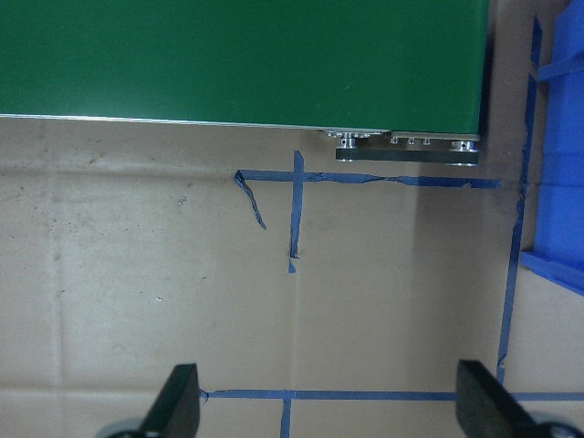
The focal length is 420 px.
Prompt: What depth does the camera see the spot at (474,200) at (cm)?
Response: The spot at (474,200) sits about 44.8 cm away.

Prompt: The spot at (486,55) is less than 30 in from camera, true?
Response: Yes

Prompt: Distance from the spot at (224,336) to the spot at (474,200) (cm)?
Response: Around 30.3 cm, point to point.

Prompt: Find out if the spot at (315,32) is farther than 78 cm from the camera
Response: No

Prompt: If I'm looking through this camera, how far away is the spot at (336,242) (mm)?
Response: Looks like 449 mm.

